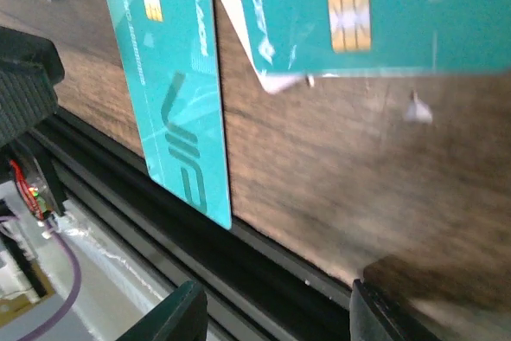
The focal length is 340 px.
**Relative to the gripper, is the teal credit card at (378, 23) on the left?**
Nope

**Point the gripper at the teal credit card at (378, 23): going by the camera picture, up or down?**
Up

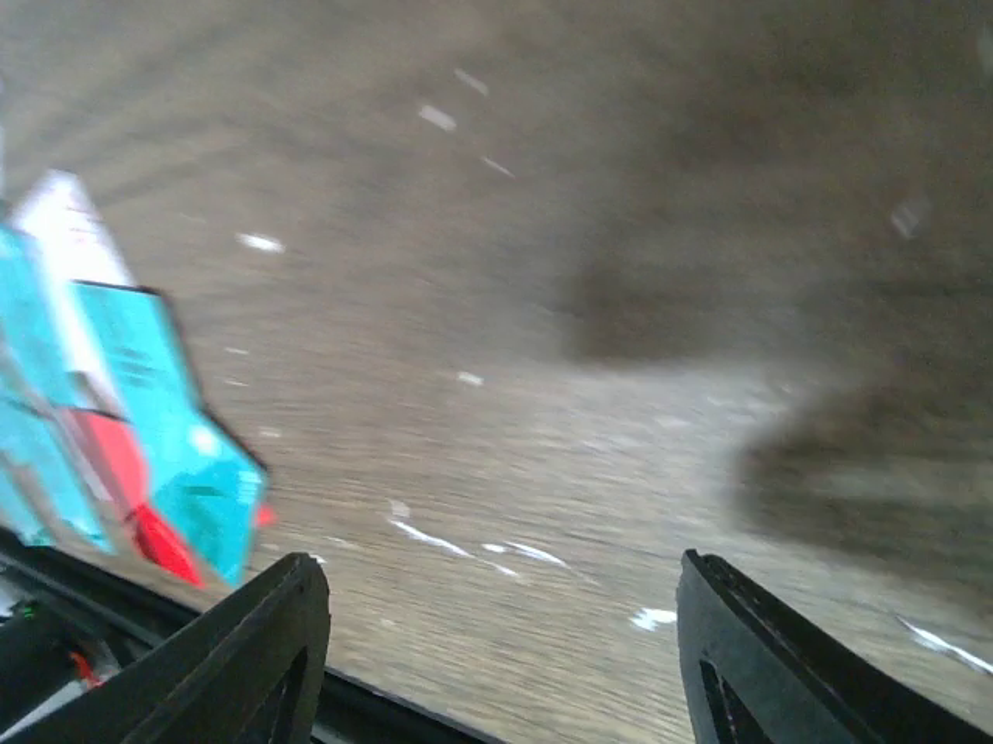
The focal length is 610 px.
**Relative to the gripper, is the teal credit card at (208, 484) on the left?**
Yep

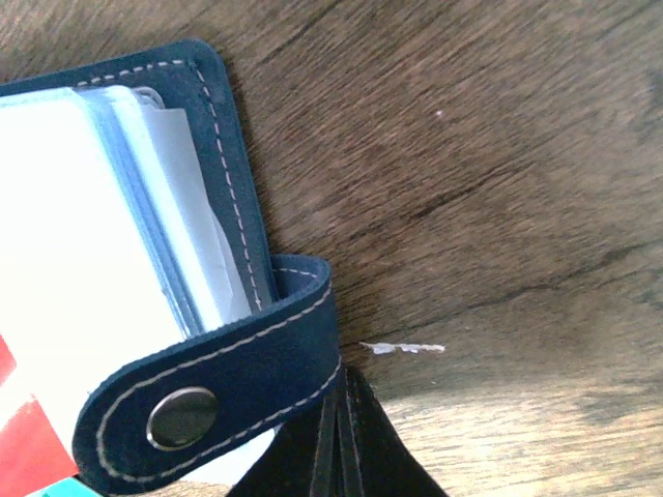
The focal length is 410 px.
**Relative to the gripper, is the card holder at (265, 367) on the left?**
Yep

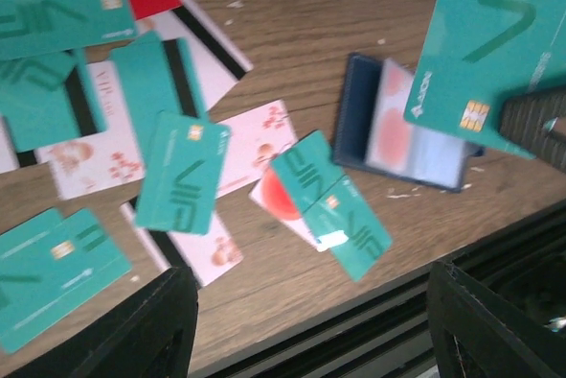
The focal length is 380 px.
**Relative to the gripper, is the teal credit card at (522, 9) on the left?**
Nope

